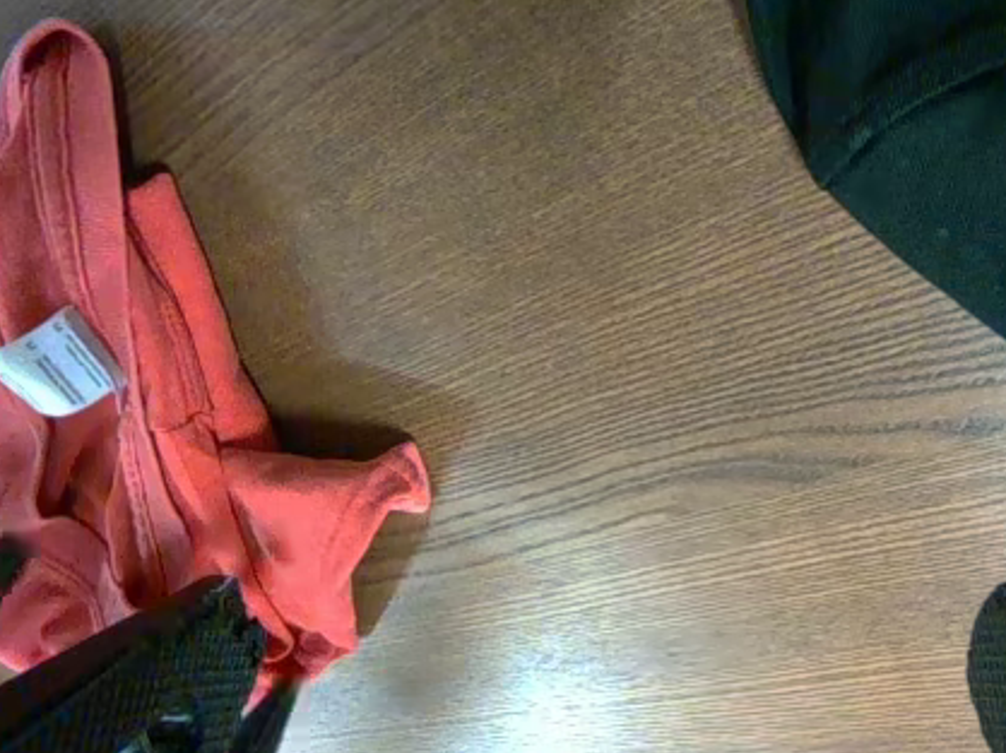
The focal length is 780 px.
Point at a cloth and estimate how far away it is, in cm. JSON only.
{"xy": [150, 494], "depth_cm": 27.2}
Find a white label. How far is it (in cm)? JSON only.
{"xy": [54, 364], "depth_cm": 25.5}
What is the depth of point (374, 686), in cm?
34.5
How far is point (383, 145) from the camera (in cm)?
24.2
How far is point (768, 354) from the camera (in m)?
0.224
